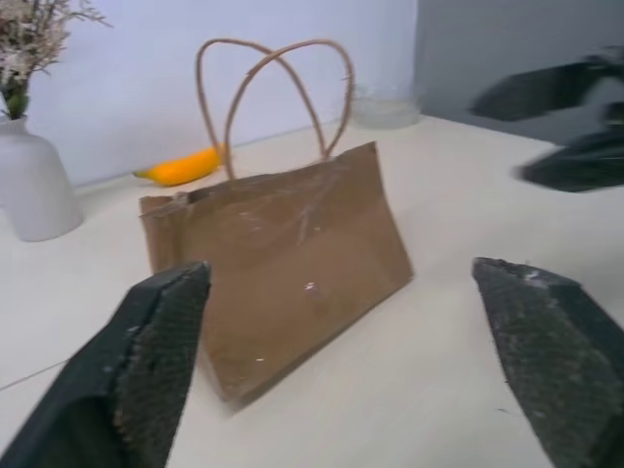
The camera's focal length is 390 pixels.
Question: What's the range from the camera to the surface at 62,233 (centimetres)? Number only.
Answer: 50.2

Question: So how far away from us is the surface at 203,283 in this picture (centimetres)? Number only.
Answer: 9.8

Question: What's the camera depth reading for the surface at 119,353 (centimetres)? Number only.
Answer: 6.1

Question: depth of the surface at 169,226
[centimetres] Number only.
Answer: 21.4

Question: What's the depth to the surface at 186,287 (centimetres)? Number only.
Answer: 8.5

